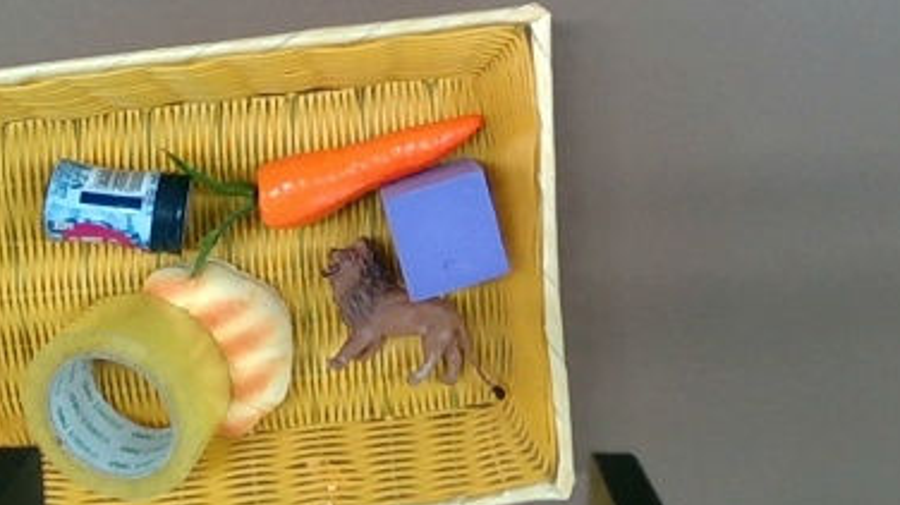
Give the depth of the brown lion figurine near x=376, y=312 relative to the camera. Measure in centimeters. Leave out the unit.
55.3
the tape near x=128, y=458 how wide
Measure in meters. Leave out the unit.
0.121
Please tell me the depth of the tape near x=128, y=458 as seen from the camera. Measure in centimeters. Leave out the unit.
55.3
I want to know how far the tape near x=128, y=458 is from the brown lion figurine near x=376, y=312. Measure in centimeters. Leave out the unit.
17.3
